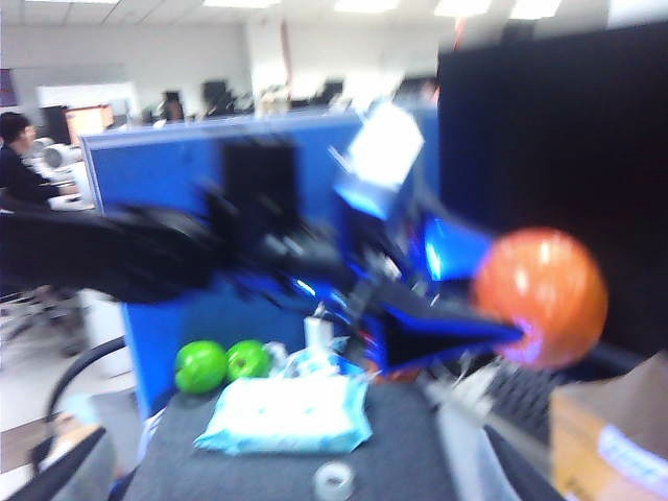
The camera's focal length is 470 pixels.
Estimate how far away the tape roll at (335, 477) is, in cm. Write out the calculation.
Physical span ≈ 4.8 cm
Edge pixels: (314, 481), (353, 481)
Span in the image = 353 − 314 = 39 px
Distance from the camera = focal length × physical span ÷ span in the image = 470 × 4.8 ÷ 39 = 57.8 cm
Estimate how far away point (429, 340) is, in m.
0.279
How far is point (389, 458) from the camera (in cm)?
63.6
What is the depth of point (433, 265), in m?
0.345
